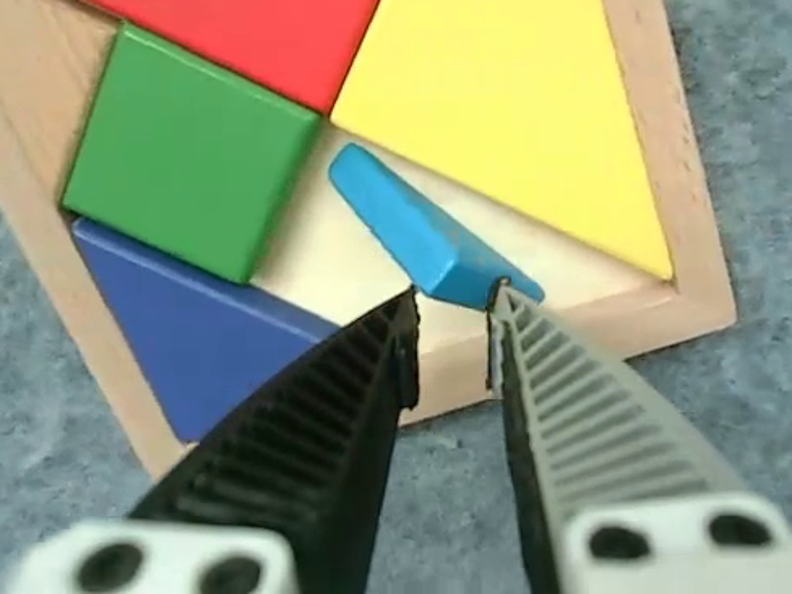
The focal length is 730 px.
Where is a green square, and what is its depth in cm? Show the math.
Pixel: (190, 156)
Edges: (92, 113), (286, 199)
Size in the image = √((286 − 92)² + (199 − 113)²) = 212 px
Real size ≈ 3.6 cm
Distance from the camera = focal length × real size ÷ size in the image = 730 × 3.6 ÷ 212 = 12.4 cm
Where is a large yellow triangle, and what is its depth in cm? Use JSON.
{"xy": [486, 75], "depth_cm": 12.2}
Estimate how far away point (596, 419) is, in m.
0.094
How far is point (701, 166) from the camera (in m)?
0.136
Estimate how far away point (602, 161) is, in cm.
12.6
